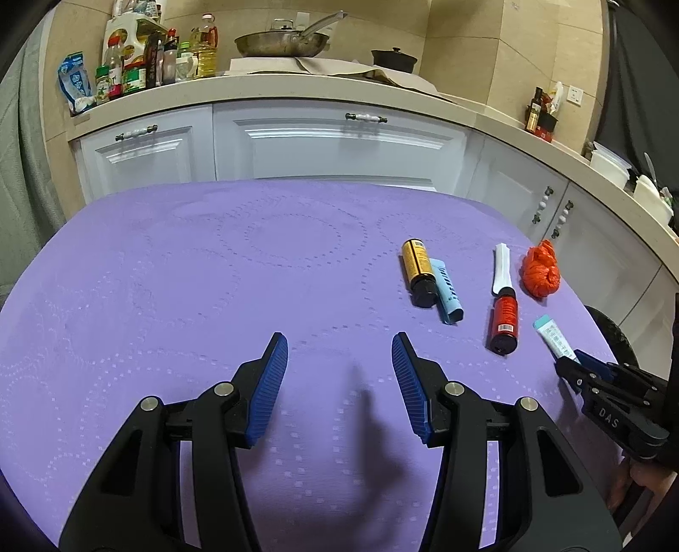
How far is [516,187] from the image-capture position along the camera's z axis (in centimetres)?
63.0

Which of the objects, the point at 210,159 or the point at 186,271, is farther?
the point at 210,159

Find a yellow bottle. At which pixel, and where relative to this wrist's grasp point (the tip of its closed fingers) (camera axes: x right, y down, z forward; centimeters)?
(417,272), offset (6.5, -3.7, 8.8)

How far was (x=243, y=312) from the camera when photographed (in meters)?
0.185

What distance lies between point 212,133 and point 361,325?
0.591 meters

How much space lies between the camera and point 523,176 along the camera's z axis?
1.950ft

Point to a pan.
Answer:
[281, 43]

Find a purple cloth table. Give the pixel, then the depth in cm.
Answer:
(212,276), 20.8 cm

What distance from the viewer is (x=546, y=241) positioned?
0.780ft

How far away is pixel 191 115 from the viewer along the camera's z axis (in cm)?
45.3

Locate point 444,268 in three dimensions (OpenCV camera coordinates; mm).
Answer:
(105, -7, 255)

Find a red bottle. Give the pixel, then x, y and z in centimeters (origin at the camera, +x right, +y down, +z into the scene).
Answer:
(505, 318), at (13.5, 3.6, 18.5)

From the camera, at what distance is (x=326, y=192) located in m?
0.356

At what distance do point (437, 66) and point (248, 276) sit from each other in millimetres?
1312

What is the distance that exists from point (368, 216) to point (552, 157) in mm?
592

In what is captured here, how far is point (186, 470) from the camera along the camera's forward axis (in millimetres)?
93

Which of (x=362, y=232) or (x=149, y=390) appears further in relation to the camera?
(x=362, y=232)

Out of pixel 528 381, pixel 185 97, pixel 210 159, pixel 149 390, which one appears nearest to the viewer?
pixel 149 390

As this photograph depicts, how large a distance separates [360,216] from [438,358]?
7.89 inches

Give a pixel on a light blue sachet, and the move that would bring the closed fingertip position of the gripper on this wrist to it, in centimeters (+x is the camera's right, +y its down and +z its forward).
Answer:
(446,291), offset (8.9, -2.1, 8.0)

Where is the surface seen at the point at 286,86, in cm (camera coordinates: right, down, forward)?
(-13.0, -43.8, 48.8)

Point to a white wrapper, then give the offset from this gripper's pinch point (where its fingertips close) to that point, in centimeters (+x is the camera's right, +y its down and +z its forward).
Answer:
(501,268), offset (17.6, -4.1, 12.0)

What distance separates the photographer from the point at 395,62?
2.353ft
